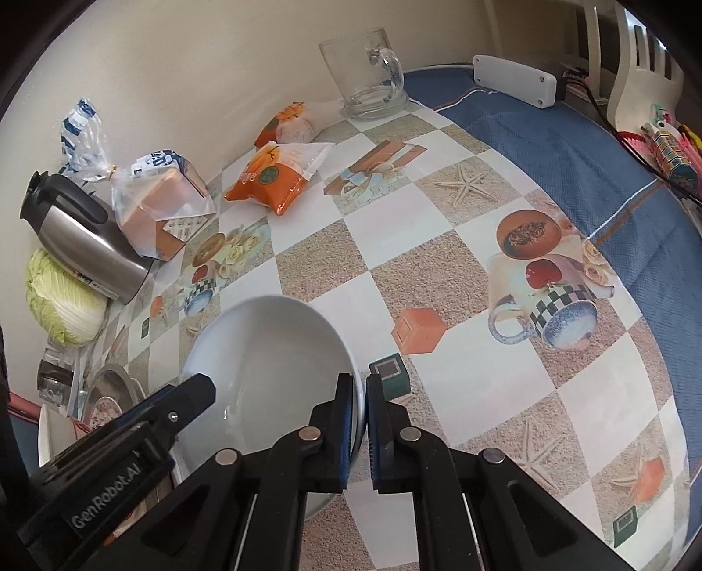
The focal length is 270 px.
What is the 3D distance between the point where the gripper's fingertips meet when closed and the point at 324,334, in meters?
0.030

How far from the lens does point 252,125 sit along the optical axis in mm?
329

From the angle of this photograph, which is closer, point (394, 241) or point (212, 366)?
point (212, 366)

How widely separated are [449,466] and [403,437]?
0.018 m

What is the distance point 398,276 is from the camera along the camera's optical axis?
6.81 inches

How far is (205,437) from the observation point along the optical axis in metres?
0.129

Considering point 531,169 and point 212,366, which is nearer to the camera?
point 212,366

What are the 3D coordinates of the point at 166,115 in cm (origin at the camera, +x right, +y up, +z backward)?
(-28.5, 29.2, -24.9)

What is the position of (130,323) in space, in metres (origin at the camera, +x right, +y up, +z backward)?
(-0.328, -0.020, -0.291)

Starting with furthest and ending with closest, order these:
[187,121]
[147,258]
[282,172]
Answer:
[147,258], [187,121], [282,172]

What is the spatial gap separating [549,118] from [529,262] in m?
0.216

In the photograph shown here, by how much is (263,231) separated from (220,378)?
15.2 cm

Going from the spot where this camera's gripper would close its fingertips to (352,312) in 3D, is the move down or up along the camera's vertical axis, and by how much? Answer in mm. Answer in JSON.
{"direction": "up", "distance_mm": 35}

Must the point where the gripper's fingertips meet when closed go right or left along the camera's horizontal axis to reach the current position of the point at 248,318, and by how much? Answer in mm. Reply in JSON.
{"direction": "left", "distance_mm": 63}

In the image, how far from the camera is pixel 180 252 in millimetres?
299

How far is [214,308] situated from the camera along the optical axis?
0.741 feet

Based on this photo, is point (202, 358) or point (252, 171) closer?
point (202, 358)

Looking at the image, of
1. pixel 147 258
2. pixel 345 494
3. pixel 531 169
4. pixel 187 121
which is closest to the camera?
pixel 345 494

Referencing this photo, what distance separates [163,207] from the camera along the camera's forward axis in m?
0.238

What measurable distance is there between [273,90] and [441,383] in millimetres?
438

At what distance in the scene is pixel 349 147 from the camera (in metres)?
0.256

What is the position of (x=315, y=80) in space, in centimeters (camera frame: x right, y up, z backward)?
(-6.3, 35.2, -30.0)

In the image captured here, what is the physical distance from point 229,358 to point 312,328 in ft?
0.193

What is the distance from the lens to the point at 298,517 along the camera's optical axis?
0.048 metres

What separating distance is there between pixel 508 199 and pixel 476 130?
10.3 cm

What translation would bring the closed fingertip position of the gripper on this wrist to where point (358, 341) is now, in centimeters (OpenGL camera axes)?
(0.1, 1.7, -3.6)

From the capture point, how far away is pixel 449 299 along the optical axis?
0.155 meters
